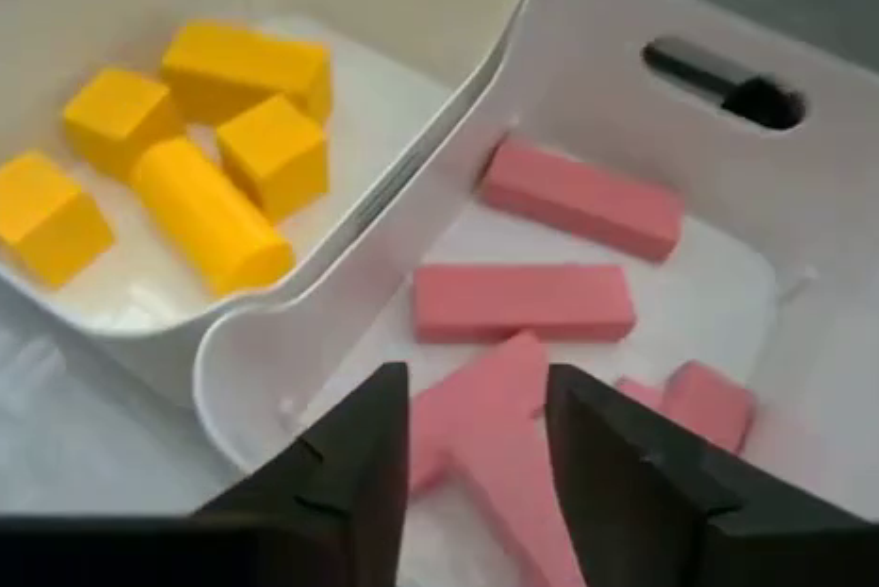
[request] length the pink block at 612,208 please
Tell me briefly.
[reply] close to 7.7 cm
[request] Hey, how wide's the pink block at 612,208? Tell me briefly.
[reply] About 2.9 cm across.
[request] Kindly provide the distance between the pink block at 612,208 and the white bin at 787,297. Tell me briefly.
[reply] Roughly 7.4 cm in a straight line.
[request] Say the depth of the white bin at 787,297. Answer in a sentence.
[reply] It's 23.2 cm away.
